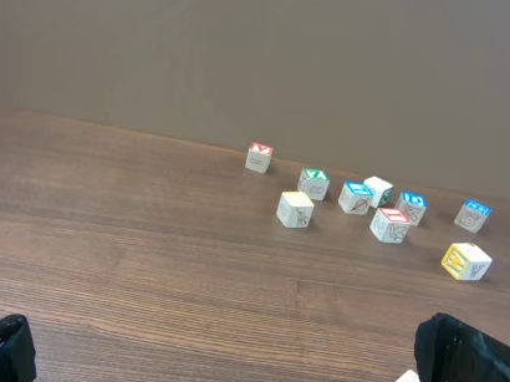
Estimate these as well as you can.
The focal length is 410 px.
### To end up at the pale cube located at (296,205), should the yellow-faced cube located at (464,261) be nudged left or right?
left

### Quick check: is the pale cube located at (296,205) less than 6 cm wide? (yes/no)
yes

